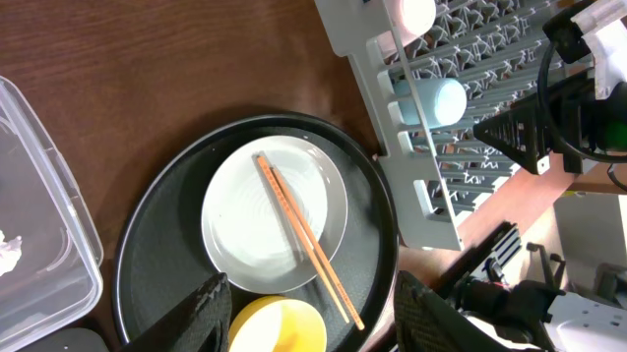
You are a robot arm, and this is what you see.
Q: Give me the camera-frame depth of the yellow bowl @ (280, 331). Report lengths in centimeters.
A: The yellow bowl @ (280, 331) sits about 39.2 centimeters away.
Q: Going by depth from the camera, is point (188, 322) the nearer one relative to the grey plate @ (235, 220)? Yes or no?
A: yes
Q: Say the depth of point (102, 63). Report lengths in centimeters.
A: Estimated at 30.5 centimeters.
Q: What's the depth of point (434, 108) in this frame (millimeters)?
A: Roughly 385 millimeters.
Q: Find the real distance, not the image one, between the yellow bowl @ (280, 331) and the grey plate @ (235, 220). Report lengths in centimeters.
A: 15.1 centimeters or so.
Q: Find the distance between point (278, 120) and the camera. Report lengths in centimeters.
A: It's about 37.1 centimeters away.
